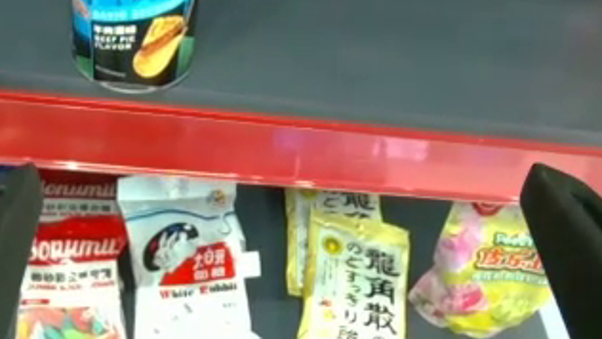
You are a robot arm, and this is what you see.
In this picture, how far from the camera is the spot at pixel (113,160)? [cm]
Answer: 33.0
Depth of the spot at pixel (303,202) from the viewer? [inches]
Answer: 31.3
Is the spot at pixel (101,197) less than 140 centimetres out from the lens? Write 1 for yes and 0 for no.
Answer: 1
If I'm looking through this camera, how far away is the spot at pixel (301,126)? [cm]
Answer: 34.3
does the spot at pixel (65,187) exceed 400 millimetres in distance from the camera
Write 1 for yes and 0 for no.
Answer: 1
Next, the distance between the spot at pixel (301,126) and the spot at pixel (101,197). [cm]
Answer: 44.6
